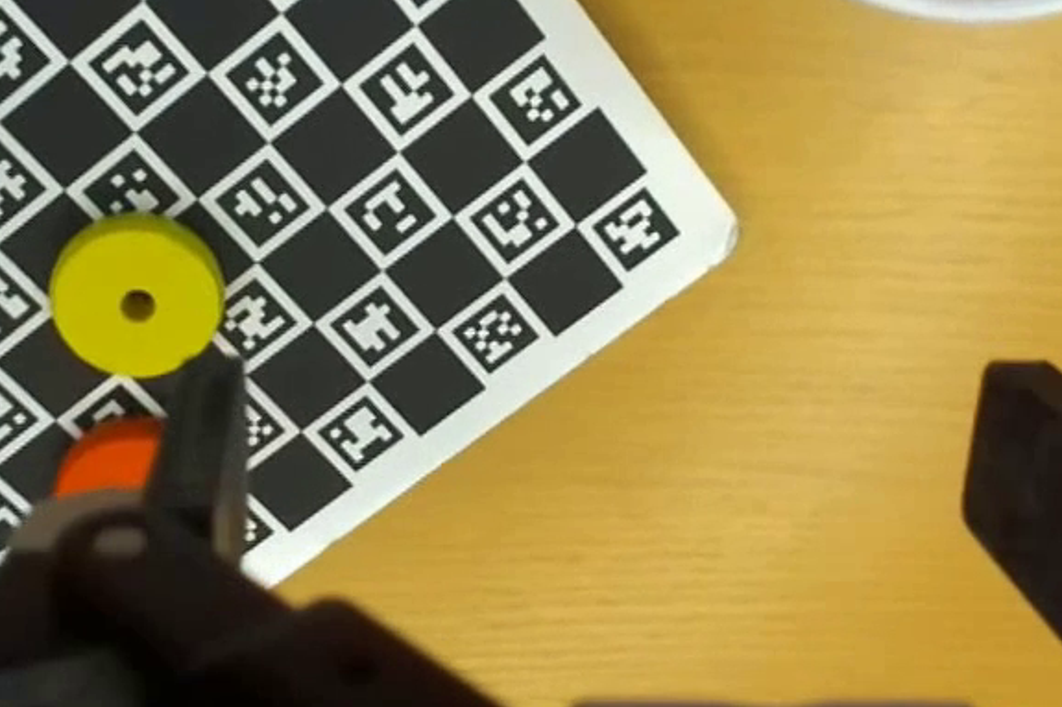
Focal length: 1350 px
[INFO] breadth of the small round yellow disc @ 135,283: 4cm
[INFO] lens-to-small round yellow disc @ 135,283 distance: 29cm
